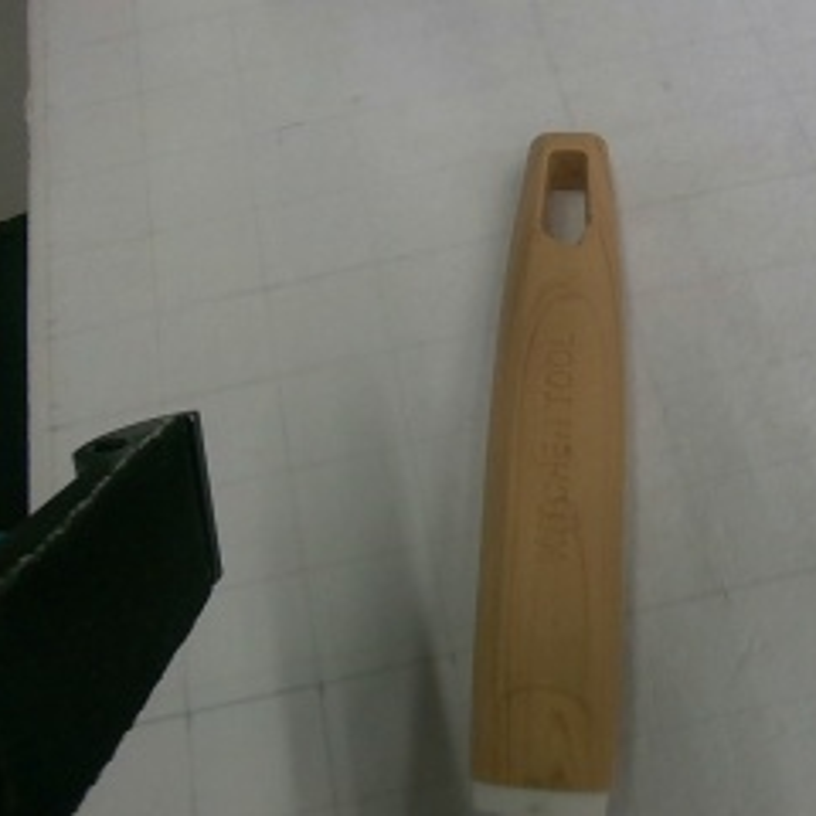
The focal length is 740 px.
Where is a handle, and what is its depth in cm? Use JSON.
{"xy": [549, 474], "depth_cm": 11.6}
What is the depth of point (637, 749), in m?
0.12
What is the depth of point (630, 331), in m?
0.14
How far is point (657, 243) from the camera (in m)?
0.15
